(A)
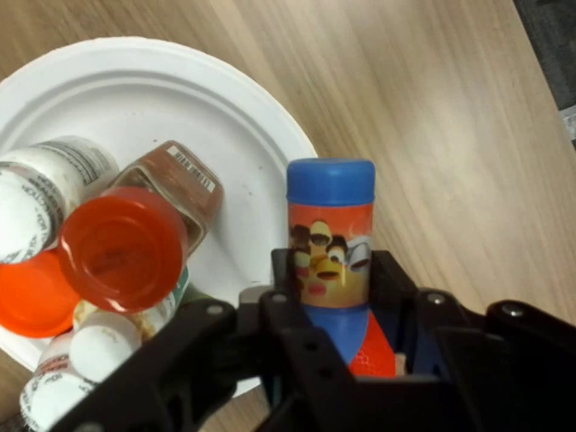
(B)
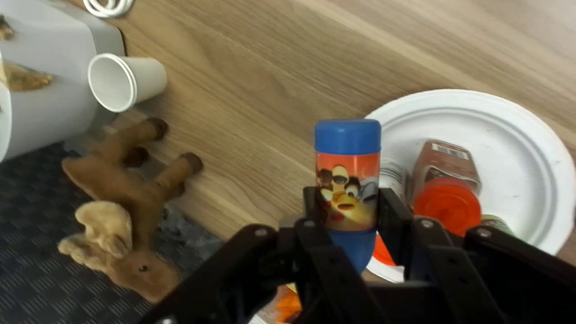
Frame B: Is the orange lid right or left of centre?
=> Right
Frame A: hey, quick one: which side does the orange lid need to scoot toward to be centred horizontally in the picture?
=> Right
